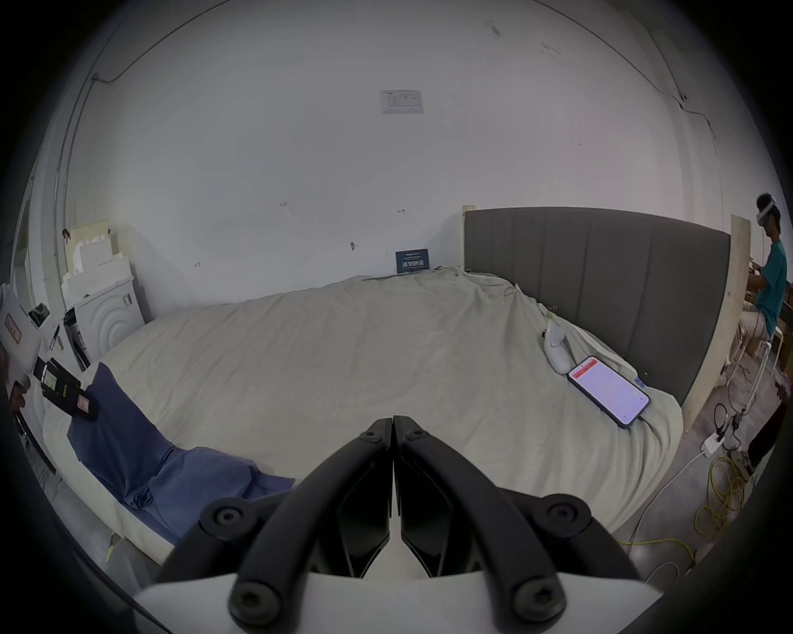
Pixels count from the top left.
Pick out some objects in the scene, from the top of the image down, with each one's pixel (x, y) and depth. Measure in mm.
- dark blue box: [415, 260], 1252 mm
- white handheld device: [555, 351], 395 mm

